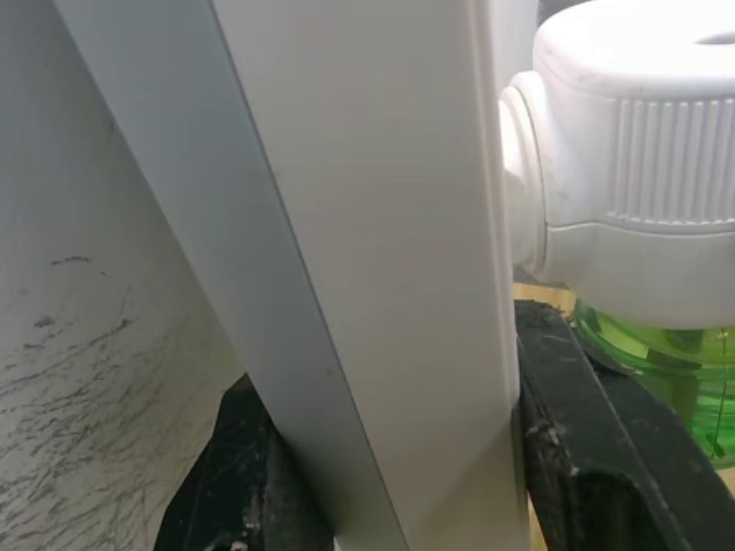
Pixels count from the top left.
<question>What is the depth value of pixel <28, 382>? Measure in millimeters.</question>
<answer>97 mm</answer>
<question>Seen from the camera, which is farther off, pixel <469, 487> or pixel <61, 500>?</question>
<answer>Pixel <61, 500></answer>
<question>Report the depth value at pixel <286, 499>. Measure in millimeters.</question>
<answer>69 mm</answer>
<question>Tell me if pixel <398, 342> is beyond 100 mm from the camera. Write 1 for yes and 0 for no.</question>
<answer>0</answer>
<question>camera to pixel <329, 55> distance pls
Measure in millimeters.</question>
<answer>52 mm</answer>
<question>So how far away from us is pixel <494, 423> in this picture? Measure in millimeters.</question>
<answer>69 mm</answer>
